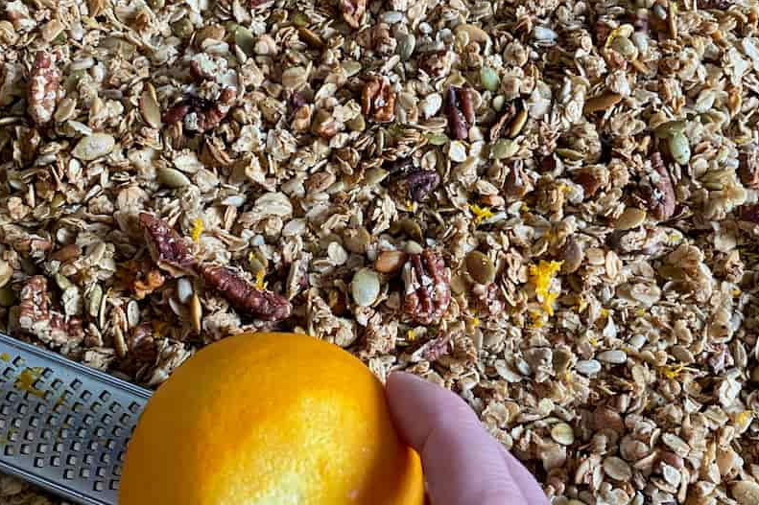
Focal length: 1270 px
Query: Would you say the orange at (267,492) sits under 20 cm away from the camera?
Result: No.
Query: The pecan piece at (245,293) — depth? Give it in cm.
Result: 36.4 cm.
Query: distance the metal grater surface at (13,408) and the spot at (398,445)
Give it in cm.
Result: 11.8 cm.
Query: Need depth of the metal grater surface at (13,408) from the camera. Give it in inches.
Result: 13.8 in.
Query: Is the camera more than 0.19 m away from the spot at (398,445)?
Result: Yes.
